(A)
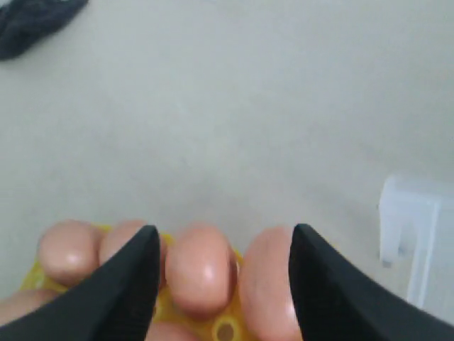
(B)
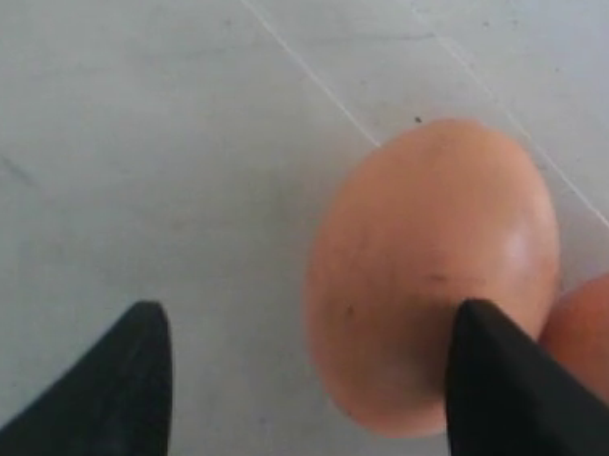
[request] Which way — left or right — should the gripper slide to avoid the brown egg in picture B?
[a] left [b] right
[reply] a
